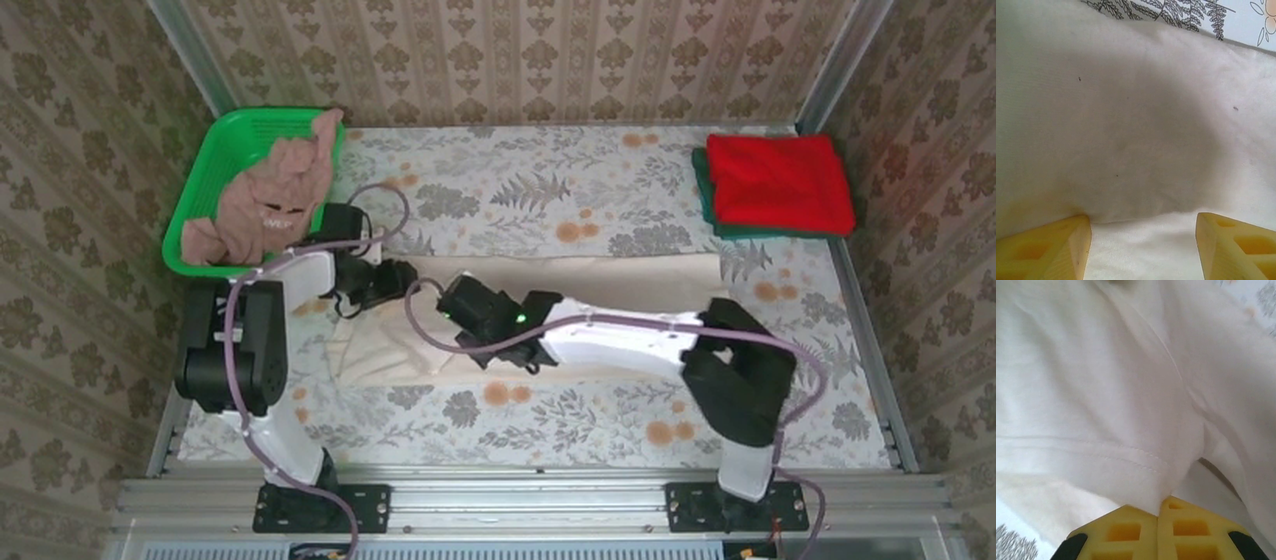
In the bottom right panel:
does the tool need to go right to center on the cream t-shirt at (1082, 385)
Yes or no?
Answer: no
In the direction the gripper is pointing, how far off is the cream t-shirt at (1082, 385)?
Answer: 3.3 in
